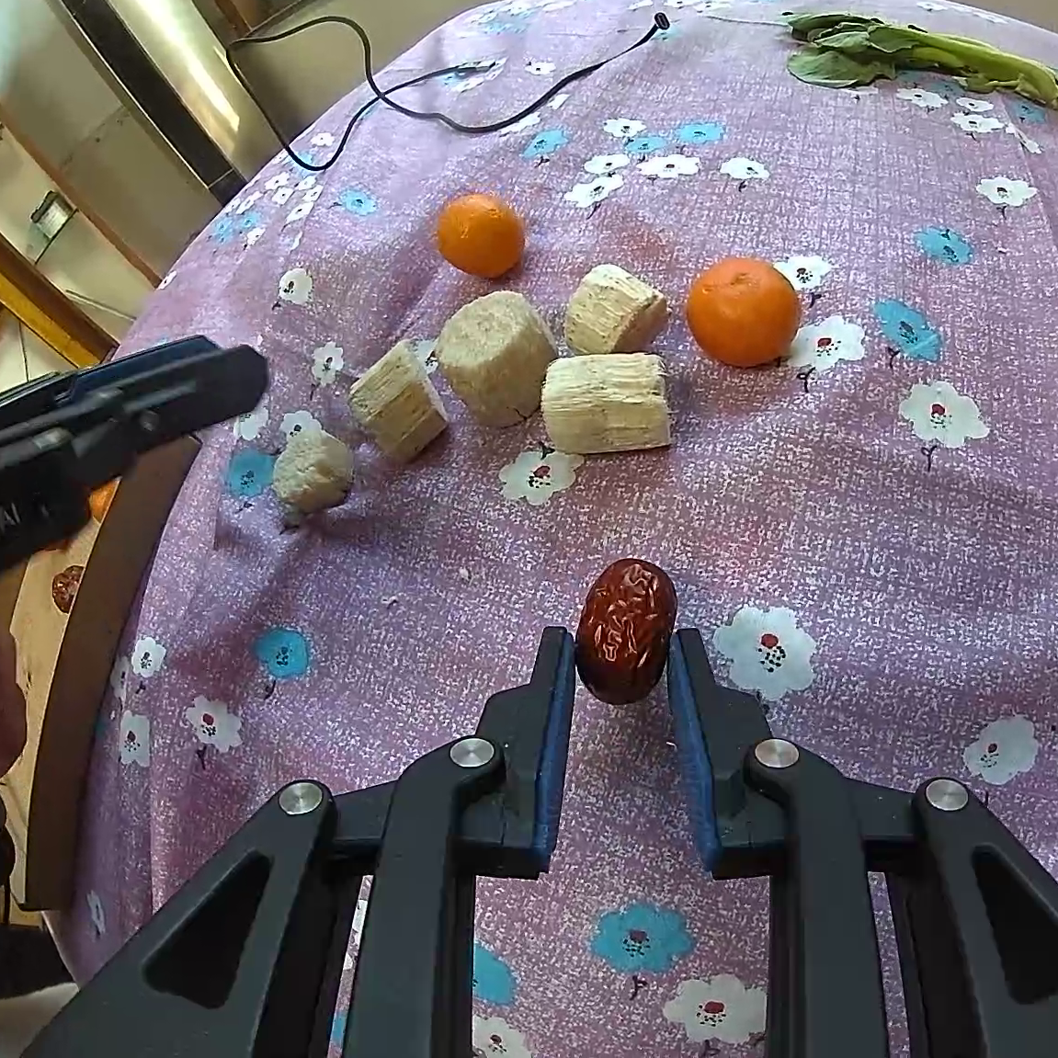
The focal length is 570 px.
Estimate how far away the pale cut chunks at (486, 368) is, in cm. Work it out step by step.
Physical size ≈ 3.3 cm
Endpoints: (454, 392), (546, 325)
Apparent size = √((546 − 454)² + (392 − 325)²) = 114 px
Distance = focal length × physical size / apparent size = 570 × 3.3 / 114 = 16.5 cm
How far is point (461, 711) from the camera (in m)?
0.144
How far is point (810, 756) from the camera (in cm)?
7.5
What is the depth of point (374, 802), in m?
0.069
